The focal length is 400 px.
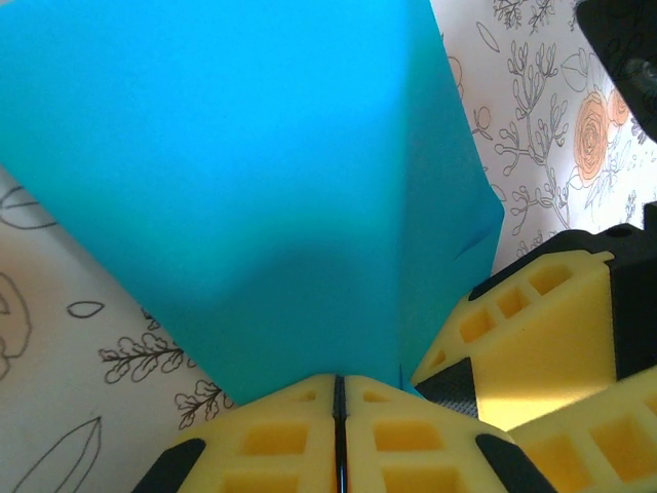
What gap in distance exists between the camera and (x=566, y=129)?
0.525 feet

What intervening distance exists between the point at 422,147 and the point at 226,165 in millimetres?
53

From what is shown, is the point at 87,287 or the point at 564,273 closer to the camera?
the point at 87,287

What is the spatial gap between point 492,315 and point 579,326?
0.021m

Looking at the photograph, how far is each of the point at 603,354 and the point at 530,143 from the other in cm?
7.6

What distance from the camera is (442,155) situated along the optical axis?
0.352 feet

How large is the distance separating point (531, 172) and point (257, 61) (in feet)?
0.376

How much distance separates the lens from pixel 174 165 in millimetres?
64

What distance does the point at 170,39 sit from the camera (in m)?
0.062

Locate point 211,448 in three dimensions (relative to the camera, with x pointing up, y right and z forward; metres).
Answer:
(-0.031, -0.018, 0.061)

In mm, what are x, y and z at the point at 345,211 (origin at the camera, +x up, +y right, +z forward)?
(8, 3, 87)

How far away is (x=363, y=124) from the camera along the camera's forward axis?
8.7 centimetres

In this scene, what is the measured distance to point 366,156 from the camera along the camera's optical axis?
88mm

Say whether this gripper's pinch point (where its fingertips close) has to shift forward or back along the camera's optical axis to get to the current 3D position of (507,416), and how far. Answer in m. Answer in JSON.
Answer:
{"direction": "forward", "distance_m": 0.018}

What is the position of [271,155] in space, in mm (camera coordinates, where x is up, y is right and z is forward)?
(17, -11, 75)

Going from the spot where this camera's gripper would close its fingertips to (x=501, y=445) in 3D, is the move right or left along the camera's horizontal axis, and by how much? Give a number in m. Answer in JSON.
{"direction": "right", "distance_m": 0.024}

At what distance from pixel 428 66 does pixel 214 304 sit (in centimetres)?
7.6

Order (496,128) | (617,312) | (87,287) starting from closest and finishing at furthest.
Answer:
(87,287) → (617,312) → (496,128)

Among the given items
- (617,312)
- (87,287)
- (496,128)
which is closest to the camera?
(87,287)

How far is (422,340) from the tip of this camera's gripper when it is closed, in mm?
33

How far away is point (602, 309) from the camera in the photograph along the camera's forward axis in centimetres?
10.1

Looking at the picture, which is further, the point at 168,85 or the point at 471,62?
the point at 471,62

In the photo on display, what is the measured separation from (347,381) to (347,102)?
0.192ft

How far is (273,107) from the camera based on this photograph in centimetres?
7.4

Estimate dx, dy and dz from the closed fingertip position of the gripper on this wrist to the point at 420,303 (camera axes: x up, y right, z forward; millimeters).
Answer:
(19, 23, 17)

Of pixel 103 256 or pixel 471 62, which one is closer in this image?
pixel 103 256

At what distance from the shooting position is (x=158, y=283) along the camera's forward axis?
66 millimetres
